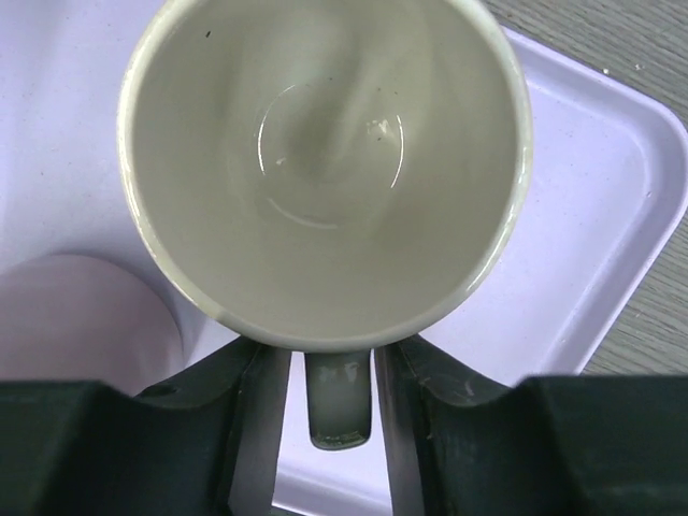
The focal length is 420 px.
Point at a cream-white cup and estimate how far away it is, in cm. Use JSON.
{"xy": [326, 155], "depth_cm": 14.3}
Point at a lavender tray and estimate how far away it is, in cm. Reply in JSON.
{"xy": [605, 204], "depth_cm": 16.9}
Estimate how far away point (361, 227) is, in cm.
13.4
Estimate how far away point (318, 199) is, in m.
0.144
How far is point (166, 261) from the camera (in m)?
0.082
